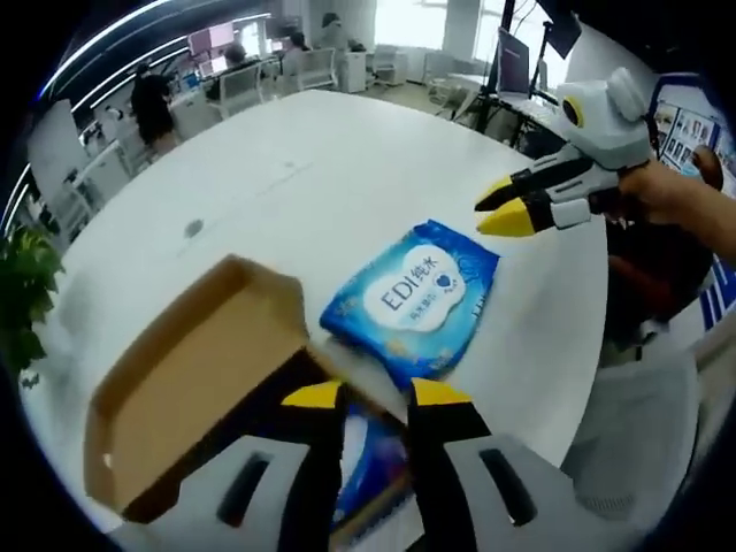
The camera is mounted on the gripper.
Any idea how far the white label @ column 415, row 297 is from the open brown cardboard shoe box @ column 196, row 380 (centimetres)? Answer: 23cm.
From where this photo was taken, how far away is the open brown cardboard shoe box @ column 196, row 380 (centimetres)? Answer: 17cm.
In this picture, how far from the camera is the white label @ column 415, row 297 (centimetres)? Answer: 22cm.
